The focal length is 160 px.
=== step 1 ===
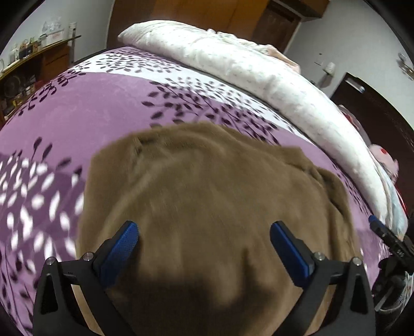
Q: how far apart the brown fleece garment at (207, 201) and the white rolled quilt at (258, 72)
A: 0.461m
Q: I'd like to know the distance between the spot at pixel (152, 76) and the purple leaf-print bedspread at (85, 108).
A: 0.222m
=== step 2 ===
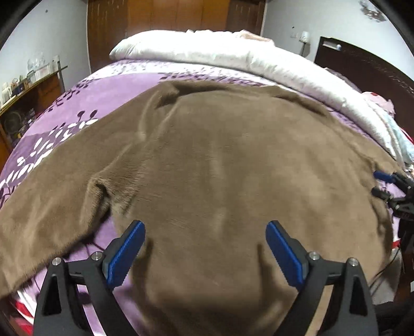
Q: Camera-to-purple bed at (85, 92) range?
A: 0.324m
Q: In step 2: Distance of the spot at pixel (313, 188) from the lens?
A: 0.175m
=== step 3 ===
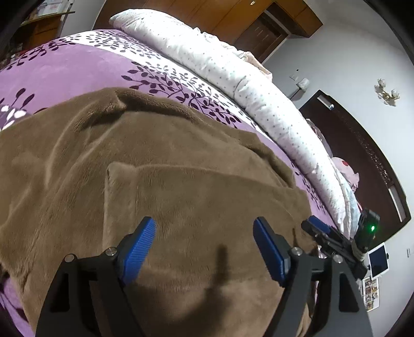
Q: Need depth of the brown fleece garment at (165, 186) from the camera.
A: 0.168m
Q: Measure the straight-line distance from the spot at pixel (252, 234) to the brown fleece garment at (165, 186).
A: 0.131m
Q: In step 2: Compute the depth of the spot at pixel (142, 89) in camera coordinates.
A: 0.338m
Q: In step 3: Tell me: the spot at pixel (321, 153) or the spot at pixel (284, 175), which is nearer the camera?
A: the spot at pixel (284, 175)
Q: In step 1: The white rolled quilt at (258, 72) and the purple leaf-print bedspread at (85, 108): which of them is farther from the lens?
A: the white rolled quilt
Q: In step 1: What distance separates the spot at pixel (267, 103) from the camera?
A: 0.489m
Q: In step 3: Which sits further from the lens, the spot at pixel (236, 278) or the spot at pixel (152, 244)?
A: the spot at pixel (236, 278)
